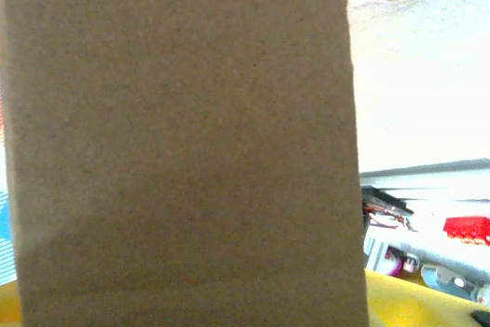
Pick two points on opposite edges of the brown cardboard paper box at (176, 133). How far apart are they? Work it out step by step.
Physical size ~ 5.0 cm
Endpoints: (8, 144), (353, 123)
Size in pixels = sqrt((353 - 8)**2 + (144 - 123)**2) = 346 px
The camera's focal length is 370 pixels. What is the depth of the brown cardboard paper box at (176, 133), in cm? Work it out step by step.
Depth = focal length * physical size / size in pixels = 370 * 5.0 / 346 = 5.3 cm
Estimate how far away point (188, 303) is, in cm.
5.3
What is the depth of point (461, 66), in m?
0.182
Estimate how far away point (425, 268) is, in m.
0.807
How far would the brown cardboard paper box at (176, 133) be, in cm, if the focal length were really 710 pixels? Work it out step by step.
Depth = focal length * physical size / size in pixels = 710 * 5.0 / 346 = 10.3 cm
